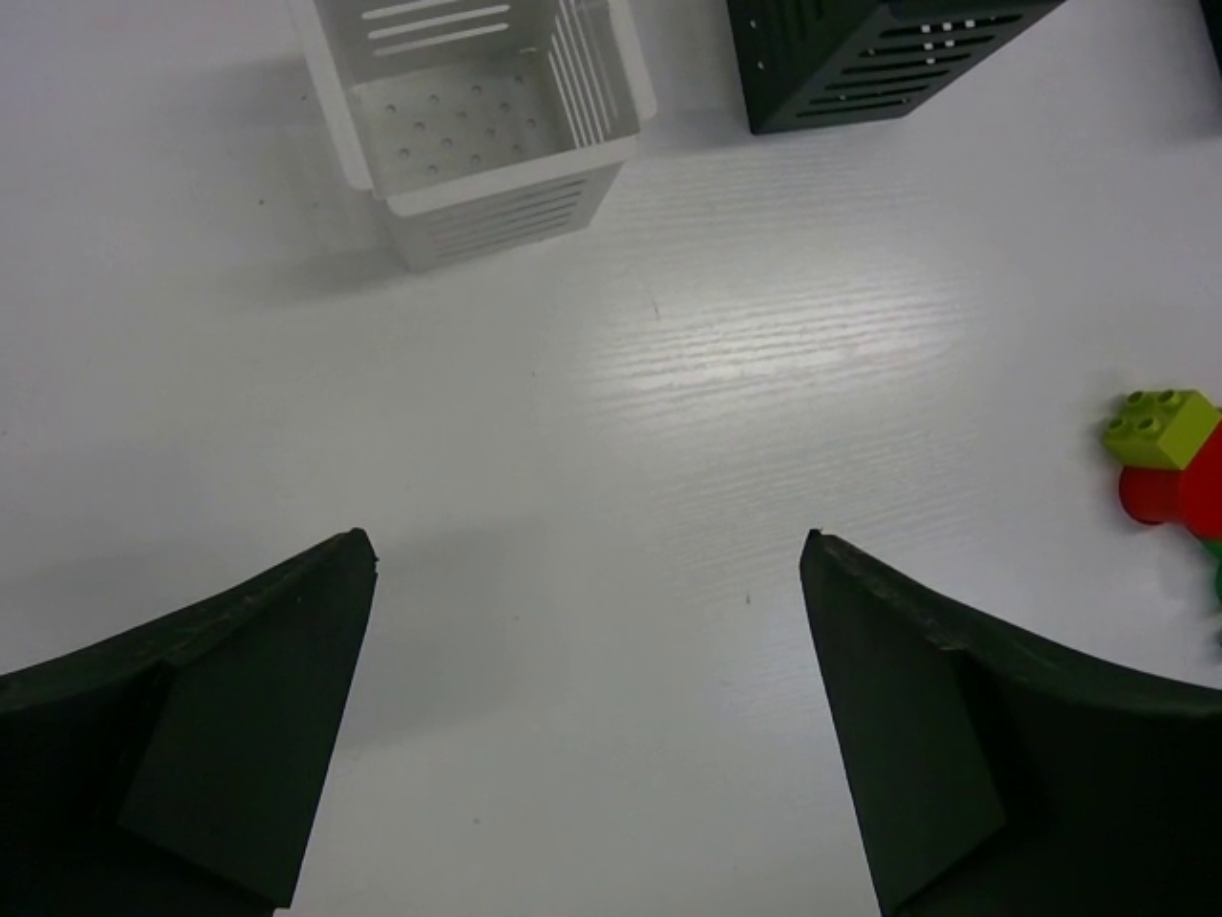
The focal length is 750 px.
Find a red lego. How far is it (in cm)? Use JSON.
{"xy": [1186, 497], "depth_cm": 33.1}
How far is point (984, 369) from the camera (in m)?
0.342
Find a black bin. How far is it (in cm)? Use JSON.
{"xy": [821, 62], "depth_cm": 24.9}
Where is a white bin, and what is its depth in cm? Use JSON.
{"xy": [489, 115], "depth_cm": 29.4}
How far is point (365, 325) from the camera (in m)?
0.292
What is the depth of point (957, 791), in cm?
8.4
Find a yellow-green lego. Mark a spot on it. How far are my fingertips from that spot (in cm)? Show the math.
Where the fingertips would meet: at (584, 552), depth ≈ 14.9 cm
Yellow-green lego: at (1159, 428), depth ≈ 33.0 cm
Ahead = object depth - fingertip depth = 33.0 - 14.9 = 18.1 cm
Right of the fingertips ≈ 24.8 cm
Down from the fingertips ≈ -3.2 cm
Distance = √(ahead² + right² + down²) = √(18.1² + 24.8² + (-3.2)²) = 30.9 cm
